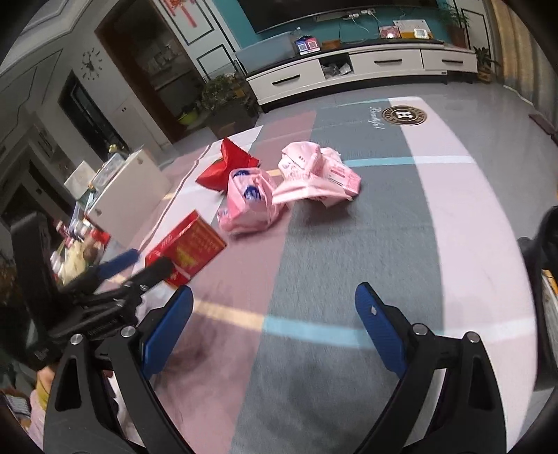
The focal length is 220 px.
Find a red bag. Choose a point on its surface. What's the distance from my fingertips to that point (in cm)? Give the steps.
Where the fingertips would meet: at (278, 286), depth ≈ 12.9 cm
Red bag: at (213, 178), depth ≈ 30.0 cm
Ahead = object depth - fingertip depth = 30.0 - 12.9 = 17.1 cm
Right of the fingertips ≈ -9.2 cm
Down from the fingertips ≈ -10.7 cm
Distance = √(ahead² + right² + down²) = √(17.1² + (-9.2)² + (-10.7)²) = 22.2 cm
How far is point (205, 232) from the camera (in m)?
0.234
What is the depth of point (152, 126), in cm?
225.7
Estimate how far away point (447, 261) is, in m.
0.141
